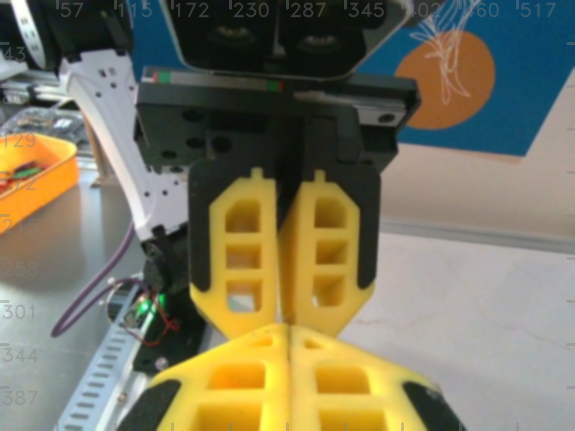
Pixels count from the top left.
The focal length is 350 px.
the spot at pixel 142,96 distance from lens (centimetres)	11
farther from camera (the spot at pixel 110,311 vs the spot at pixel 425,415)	spot at pixel 110,311
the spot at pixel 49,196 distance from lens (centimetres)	61
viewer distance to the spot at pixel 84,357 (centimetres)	41
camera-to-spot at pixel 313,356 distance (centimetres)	7
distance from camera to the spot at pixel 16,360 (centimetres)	40
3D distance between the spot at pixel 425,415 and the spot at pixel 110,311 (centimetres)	49
